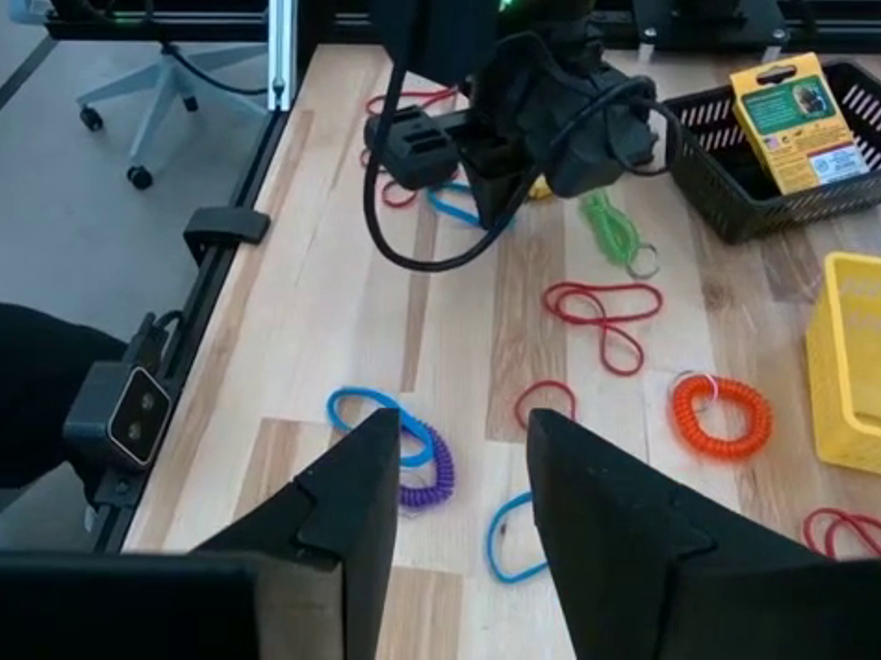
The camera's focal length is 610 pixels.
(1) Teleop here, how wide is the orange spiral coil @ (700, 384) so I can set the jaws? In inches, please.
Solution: 2.1 in
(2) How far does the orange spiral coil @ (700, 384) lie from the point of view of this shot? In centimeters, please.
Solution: 34.7 cm
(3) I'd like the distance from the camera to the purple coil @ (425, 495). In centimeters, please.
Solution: 32.1 cm
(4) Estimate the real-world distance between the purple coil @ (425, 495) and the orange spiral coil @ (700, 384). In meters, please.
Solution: 0.171 m
